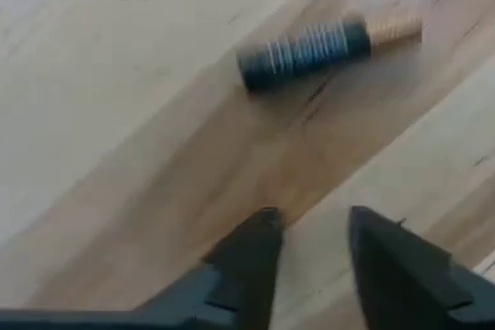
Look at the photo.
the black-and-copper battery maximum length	5 cm
